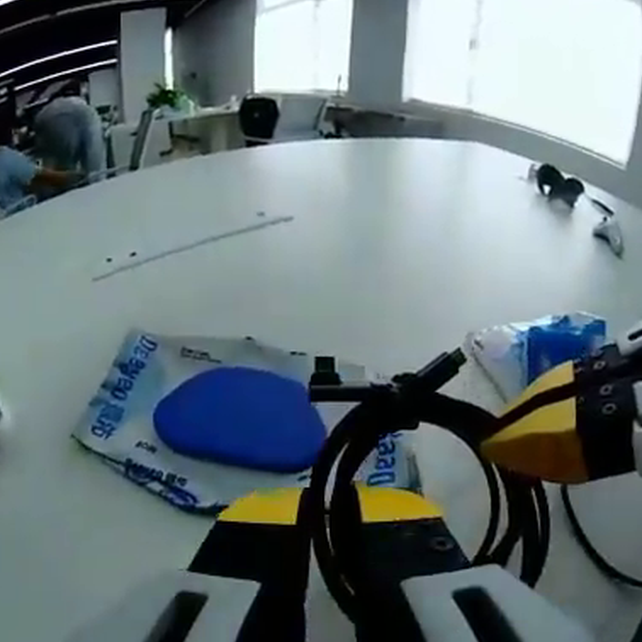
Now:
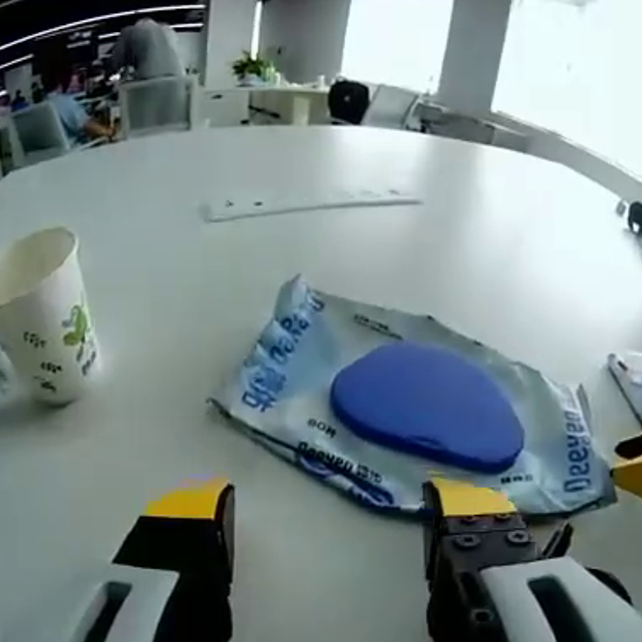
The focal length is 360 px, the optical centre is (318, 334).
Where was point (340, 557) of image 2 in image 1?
[158, 546]
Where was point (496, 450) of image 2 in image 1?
[297, 452]
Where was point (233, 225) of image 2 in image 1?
[110, 280]
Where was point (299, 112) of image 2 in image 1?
[217, 134]
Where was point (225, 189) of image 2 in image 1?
[109, 245]
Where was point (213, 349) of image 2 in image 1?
[81, 394]
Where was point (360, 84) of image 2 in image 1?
[268, 98]
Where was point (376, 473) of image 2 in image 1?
[183, 478]
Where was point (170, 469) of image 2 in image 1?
[51, 489]
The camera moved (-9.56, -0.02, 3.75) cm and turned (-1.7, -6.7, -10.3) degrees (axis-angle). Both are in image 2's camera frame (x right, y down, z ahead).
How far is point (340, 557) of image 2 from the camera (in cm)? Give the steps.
In image 1: (158, 546)
Lens distortion: too large to triangulate
Depth by eye ~ 13.1 cm
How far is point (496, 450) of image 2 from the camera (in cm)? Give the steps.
In image 1: (297, 452)
Lens distortion: too large to triangulate
Depth by eye ~ 16.4 cm
